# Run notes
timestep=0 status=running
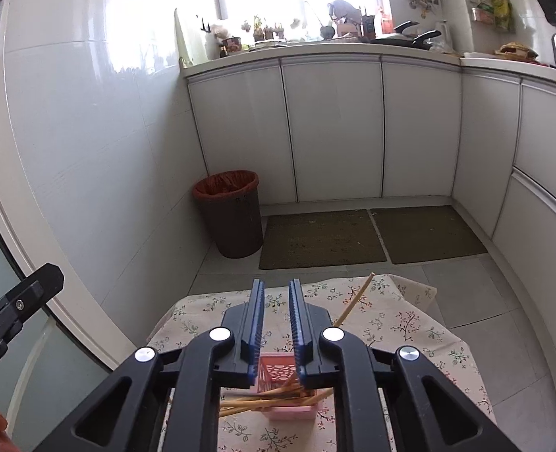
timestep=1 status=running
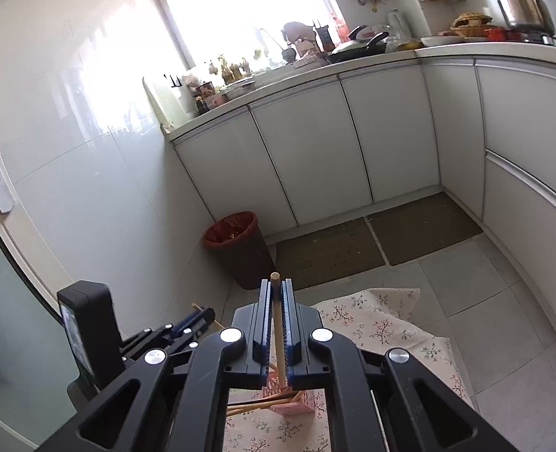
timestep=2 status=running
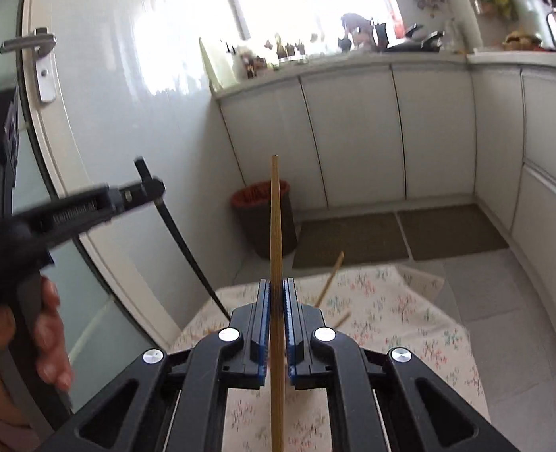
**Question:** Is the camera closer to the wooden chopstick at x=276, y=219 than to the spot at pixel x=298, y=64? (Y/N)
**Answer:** Y

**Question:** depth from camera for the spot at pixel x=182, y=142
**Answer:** 804 mm

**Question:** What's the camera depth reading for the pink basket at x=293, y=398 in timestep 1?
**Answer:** 332 mm

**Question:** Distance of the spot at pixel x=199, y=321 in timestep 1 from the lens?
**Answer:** 226 mm

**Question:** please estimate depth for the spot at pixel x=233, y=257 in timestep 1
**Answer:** 1013 mm

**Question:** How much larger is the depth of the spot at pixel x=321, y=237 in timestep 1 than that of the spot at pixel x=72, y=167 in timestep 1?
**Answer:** 767 mm

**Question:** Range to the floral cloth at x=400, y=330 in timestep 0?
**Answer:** 355 mm

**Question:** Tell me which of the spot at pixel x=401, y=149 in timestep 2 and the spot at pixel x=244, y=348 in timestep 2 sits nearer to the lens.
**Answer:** the spot at pixel x=244, y=348 in timestep 2

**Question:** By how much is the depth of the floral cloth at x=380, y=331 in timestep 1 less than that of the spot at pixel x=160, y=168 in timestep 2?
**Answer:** 247 mm

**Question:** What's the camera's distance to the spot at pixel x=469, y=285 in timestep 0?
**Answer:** 669 mm

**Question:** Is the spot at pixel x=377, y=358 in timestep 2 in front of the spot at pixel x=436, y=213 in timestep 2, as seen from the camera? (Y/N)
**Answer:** Y

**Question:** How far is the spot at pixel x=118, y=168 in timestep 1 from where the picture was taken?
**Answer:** 682 mm

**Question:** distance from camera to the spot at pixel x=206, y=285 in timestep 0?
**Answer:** 898 mm

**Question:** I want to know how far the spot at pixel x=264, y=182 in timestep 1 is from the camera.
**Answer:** 1136 mm

